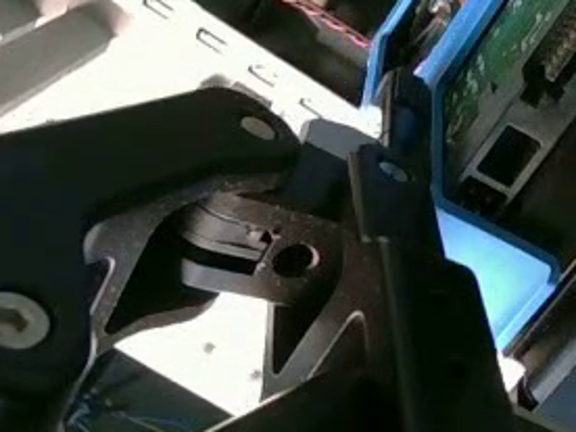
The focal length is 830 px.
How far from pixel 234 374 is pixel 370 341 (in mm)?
543

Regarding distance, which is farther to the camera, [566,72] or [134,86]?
[134,86]

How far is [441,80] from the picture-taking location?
0.155m

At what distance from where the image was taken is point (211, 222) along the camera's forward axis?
4.29 inches

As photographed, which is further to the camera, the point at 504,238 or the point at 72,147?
the point at 504,238

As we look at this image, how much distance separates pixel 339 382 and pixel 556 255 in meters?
0.058

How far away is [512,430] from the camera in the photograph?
7.8 cm

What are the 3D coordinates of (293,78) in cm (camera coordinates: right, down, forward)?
(0.3, -5.0, 30.2)

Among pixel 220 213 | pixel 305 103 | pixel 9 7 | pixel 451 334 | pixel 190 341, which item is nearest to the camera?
pixel 451 334

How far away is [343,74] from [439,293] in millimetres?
227

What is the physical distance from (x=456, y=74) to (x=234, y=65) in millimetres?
162

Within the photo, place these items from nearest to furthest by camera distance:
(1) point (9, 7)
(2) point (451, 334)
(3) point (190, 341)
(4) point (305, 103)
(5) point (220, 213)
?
(2) point (451, 334) < (5) point (220, 213) < (4) point (305, 103) < (1) point (9, 7) < (3) point (190, 341)

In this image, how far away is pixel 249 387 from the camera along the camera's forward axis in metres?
0.624

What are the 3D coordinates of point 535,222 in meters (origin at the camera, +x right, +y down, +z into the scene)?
(0.039, 0.001, 0.126)

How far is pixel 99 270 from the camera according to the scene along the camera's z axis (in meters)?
0.094

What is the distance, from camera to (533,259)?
4.89 inches

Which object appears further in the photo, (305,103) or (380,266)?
(305,103)

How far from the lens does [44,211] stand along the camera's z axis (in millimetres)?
85

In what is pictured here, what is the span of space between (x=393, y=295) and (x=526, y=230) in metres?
0.047

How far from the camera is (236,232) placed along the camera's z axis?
0.364 ft

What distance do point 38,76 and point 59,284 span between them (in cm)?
38.6

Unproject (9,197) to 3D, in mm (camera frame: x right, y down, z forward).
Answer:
(-27, -2, 85)

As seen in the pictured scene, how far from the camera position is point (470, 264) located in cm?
12.9
